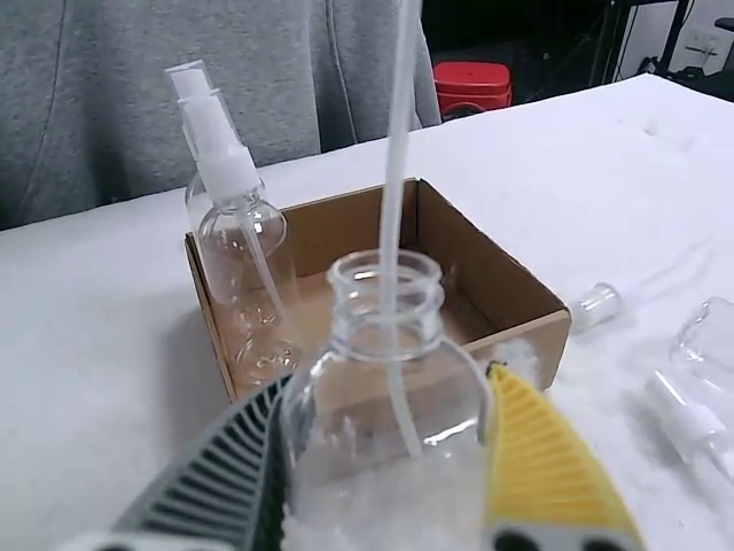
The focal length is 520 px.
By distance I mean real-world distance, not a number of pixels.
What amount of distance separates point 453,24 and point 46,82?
5.242 ft

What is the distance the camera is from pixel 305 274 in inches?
13.58

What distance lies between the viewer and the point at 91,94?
1.315 ft

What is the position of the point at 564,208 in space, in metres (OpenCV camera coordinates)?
(0.152, -0.053, 0.403)

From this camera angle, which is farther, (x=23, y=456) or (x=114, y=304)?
(x=114, y=304)

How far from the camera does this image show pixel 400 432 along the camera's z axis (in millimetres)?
127

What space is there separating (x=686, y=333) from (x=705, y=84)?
52.32 inches

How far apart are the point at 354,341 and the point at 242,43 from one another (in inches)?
14.60

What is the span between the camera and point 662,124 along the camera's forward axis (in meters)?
0.52

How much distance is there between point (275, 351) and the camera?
0.922 ft

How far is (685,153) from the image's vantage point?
46.8 cm

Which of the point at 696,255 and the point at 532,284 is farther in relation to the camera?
the point at 696,255

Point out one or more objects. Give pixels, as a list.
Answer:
- clear bottle (384, 379)
- small clear cap (596, 304)

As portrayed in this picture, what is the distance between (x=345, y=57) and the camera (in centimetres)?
49.0

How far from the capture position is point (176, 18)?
0.39m

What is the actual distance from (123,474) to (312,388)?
0.16m

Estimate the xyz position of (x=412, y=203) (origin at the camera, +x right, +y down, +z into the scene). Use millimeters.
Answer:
(29, -48, 345)

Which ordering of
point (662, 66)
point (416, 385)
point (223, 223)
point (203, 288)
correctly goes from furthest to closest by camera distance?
point (662, 66), point (203, 288), point (223, 223), point (416, 385)
